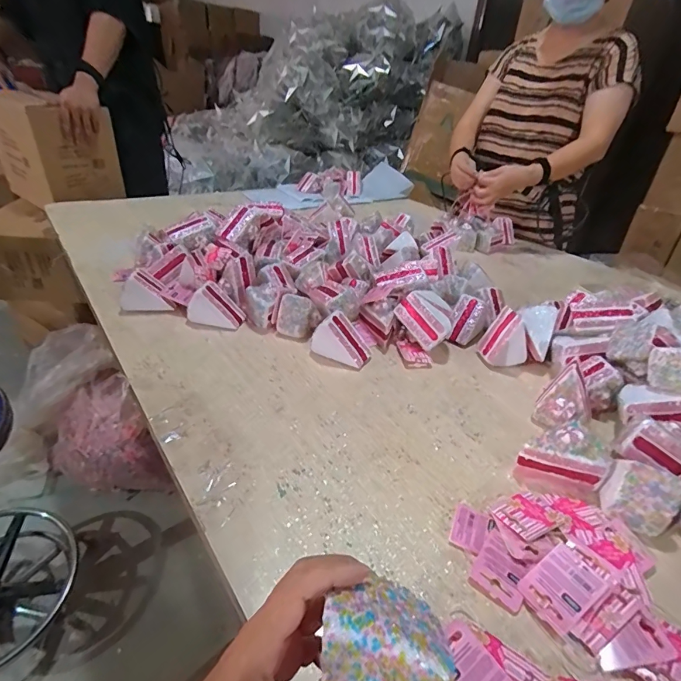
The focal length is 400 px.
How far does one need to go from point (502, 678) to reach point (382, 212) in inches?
57.93

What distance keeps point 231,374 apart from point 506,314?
0.448 m

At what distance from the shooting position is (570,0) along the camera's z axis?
3.970 feet

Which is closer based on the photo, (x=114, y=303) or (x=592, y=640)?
(x=592, y=640)

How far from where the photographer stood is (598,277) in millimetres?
1105

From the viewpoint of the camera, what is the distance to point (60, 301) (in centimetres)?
148.7

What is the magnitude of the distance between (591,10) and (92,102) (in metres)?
1.602

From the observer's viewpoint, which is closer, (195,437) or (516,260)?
(195,437)

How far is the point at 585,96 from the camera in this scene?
122.5 cm

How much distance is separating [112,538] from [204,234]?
929mm

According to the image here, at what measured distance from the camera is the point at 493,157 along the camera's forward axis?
138.7 centimetres

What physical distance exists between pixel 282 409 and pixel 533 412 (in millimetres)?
356

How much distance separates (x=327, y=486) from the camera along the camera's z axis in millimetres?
444

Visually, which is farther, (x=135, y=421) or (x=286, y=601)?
(x=135, y=421)

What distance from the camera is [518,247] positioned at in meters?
1.332

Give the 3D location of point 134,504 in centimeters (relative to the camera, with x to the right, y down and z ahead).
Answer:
(-63.9, 50.7, 125.0)

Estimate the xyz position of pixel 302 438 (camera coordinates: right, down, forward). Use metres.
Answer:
(-0.047, 0.121, 0.498)

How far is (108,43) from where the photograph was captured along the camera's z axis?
1.553m

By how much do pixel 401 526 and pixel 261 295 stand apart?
447 millimetres

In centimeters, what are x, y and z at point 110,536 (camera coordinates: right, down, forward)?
(-66.2, 56.4, 116.2)

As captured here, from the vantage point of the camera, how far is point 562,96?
125.2cm

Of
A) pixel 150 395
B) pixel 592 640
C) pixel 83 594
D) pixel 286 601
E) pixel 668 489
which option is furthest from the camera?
pixel 83 594

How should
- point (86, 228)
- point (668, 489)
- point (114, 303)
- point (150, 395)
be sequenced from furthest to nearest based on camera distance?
point (86, 228)
point (114, 303)
point (150, 395)
point (668, 489)
